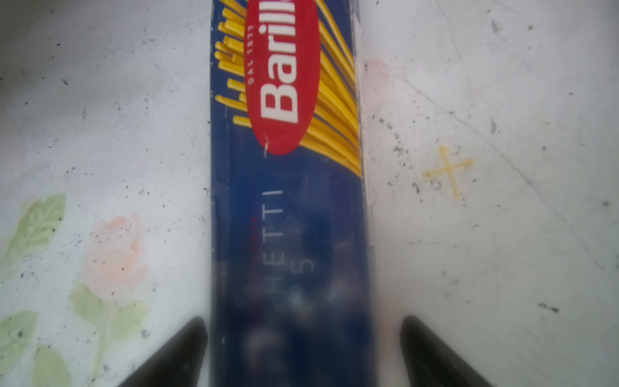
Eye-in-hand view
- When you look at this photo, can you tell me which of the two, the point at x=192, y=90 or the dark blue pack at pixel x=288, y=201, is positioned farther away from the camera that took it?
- the point at x=192, y=90
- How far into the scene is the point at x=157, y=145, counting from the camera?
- 13.9 cm
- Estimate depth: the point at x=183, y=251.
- 12.8 cm
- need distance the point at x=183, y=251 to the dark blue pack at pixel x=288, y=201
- 8.4 cm
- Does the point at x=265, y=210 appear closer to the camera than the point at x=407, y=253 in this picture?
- yes
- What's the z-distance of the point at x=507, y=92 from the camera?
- 11.6 cm
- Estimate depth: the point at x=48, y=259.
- 13.9 cm
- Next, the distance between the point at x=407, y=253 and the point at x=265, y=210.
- 7.7 cm
